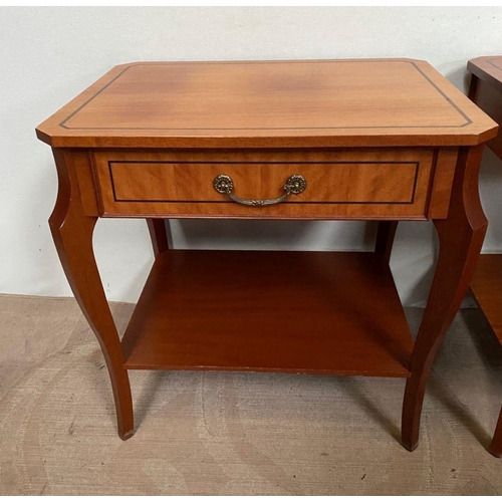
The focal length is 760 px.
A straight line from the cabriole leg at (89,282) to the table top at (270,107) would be 34.3 cm long.
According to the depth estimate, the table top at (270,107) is 97.8 cm from the camera.
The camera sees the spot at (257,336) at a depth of 119.0 cm.
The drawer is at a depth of 94.7 cm.
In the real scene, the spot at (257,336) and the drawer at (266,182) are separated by 32.9 cm, point to point.
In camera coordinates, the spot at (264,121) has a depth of 93.2 cm.
